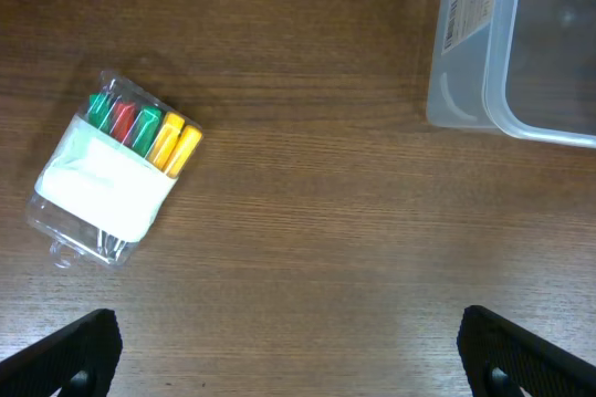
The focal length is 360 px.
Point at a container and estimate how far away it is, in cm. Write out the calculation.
Position in the image: (110, 175)
Edge pixels: (55, 150), (157, 210)
Span in the image = √((157 − 55)² + (210 − 150)²) = 118 px
True span ≈ 6.8 cm
Distance from the camera = focal length × true span / span in the image = 360 × 6.8 / 118 = 20.7 cm
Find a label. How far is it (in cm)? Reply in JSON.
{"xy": [459, 28], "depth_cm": 21.0}
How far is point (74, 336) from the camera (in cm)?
7.7
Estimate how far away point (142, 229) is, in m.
0.229
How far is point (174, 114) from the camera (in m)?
0.225
